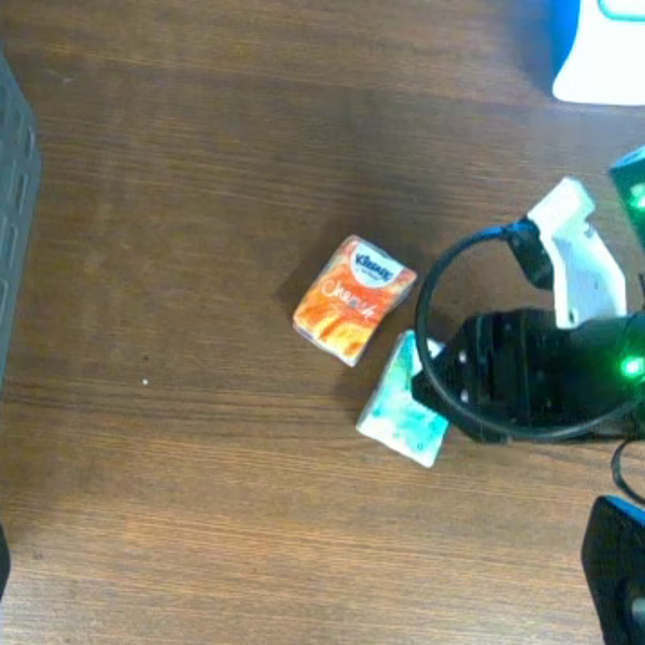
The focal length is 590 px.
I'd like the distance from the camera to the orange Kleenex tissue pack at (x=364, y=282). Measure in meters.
That's 0.399 meters.
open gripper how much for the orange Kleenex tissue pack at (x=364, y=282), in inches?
Approximately 2.0 inches.
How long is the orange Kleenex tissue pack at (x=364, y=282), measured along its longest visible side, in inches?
3.1 inches end to end.
